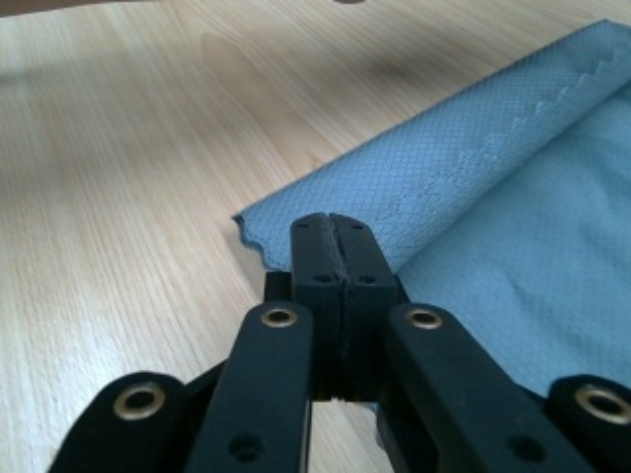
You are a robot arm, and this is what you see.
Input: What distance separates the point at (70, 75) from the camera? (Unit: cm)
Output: 22.6
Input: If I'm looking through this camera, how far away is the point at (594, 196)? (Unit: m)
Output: 0.182
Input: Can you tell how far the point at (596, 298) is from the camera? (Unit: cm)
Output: 14.7
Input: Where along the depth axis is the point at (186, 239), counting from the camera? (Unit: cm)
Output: 16.2
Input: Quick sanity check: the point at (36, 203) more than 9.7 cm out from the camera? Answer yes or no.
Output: Yes.
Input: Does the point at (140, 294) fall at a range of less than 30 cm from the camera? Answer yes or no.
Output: Yes.
